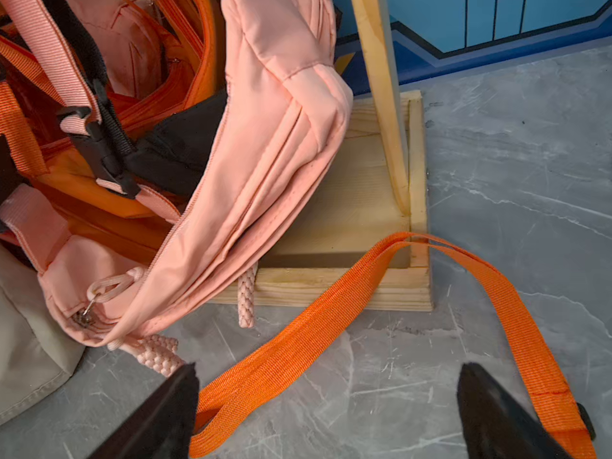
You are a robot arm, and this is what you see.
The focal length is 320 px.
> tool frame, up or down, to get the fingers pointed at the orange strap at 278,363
Go down.
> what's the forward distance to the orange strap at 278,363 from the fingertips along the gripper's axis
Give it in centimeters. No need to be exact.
I'd say 12 centimeters.
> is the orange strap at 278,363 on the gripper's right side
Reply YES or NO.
NO.
